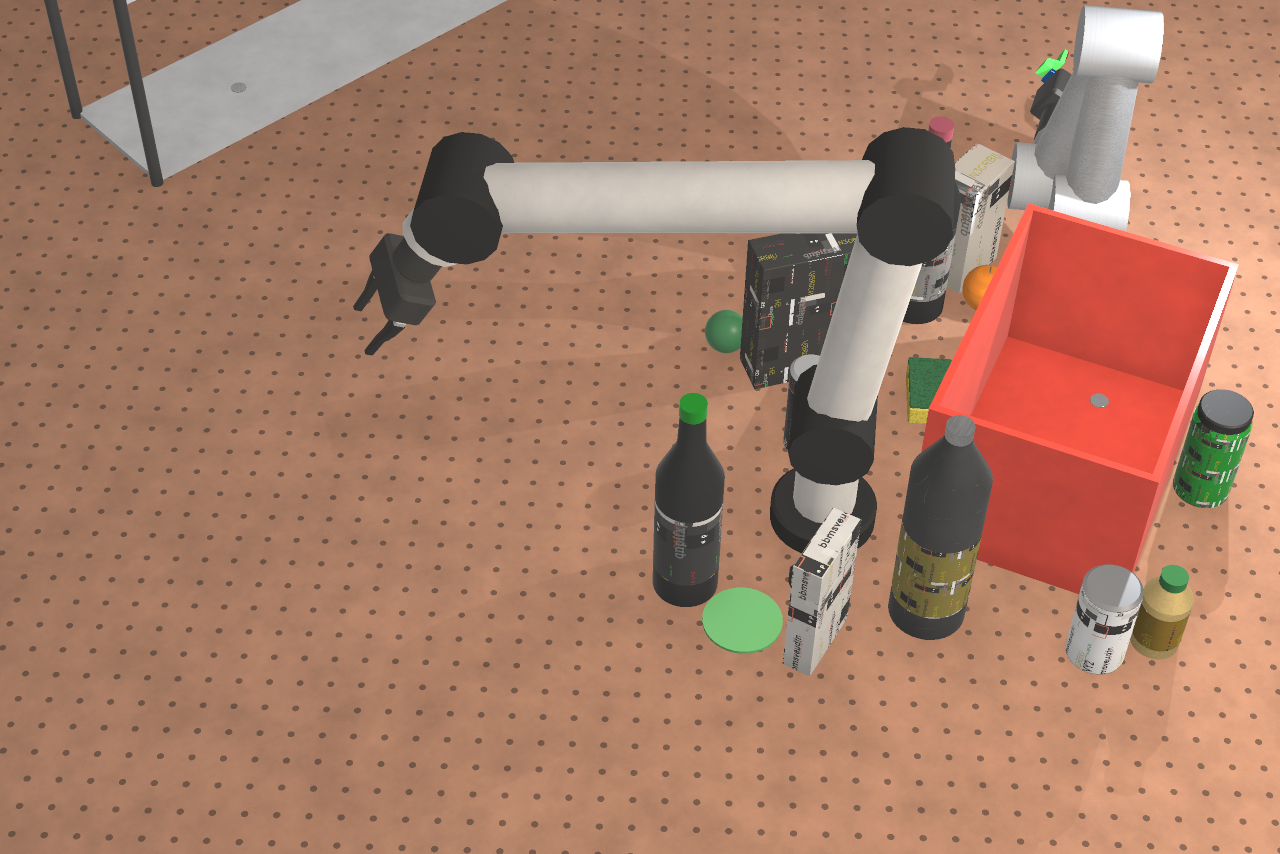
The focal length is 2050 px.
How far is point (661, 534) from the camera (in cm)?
228.5
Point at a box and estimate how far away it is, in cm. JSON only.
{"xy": [789, 300], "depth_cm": 249.5}
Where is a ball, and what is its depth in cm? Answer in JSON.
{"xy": [724, 331], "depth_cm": 259.8}
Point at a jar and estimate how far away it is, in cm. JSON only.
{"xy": [1213, 448], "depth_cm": 238.8}
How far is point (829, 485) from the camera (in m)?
2.351
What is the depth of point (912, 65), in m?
3.053
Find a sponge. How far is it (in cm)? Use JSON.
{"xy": [923, 385], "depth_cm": 255.7}
